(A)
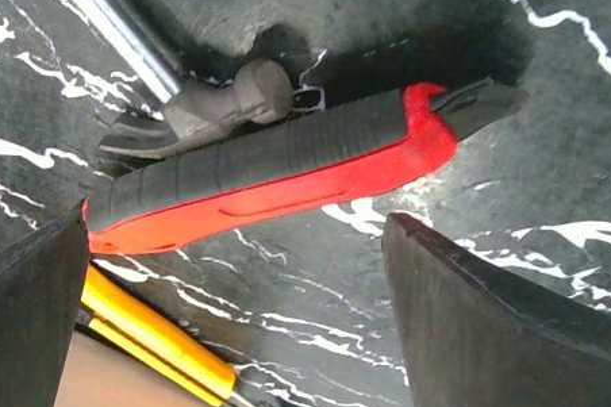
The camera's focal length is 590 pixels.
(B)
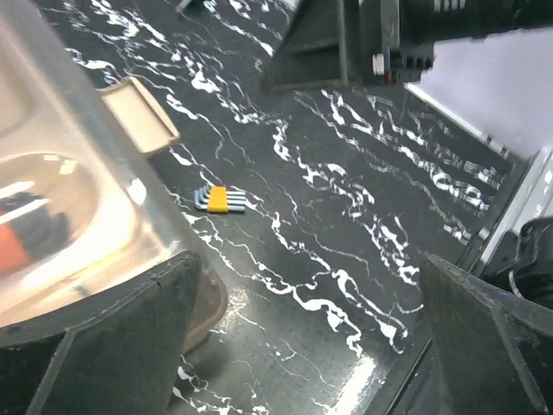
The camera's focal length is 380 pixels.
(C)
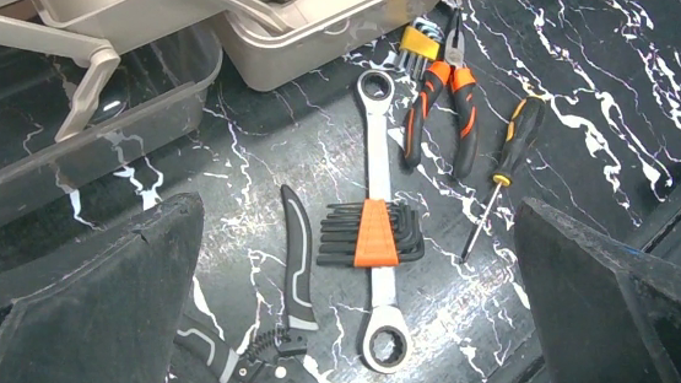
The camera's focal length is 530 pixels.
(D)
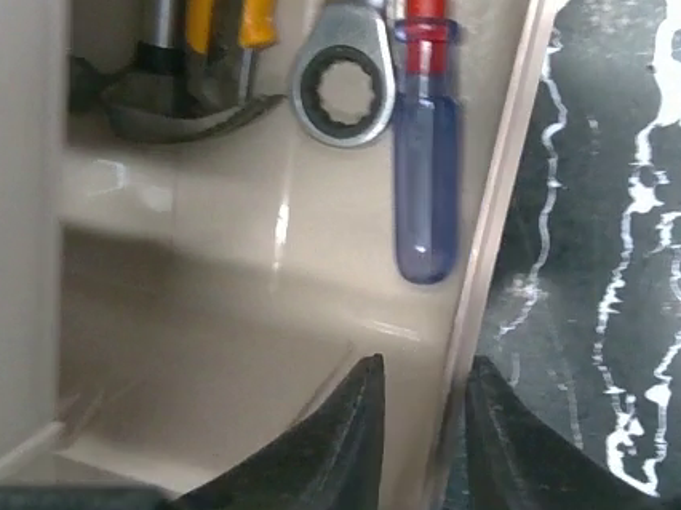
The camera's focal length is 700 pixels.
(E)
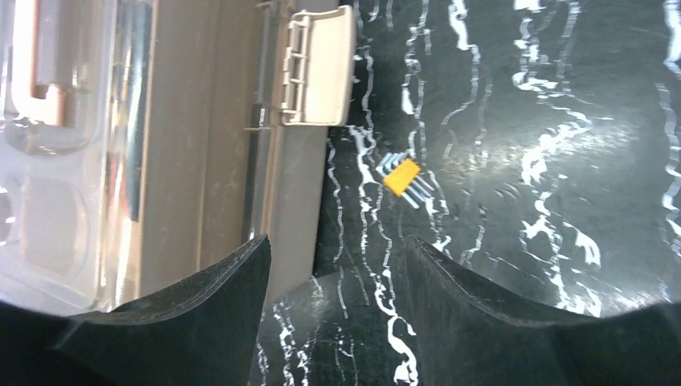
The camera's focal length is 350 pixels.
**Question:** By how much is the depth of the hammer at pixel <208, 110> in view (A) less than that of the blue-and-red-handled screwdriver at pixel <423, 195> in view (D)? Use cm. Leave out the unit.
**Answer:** 4.6

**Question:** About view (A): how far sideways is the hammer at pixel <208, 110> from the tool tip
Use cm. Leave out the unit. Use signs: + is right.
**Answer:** -0.1

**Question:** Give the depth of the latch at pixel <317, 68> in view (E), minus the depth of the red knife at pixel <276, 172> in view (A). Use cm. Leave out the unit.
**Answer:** 11.3

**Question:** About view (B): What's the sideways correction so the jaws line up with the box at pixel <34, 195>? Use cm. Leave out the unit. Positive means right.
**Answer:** -14.9

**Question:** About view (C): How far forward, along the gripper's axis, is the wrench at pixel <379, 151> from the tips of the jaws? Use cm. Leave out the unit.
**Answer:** 18.1

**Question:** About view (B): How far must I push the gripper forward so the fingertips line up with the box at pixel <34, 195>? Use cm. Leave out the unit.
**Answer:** 5.7

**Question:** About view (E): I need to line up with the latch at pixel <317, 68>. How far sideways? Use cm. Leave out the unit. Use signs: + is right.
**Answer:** -0.8

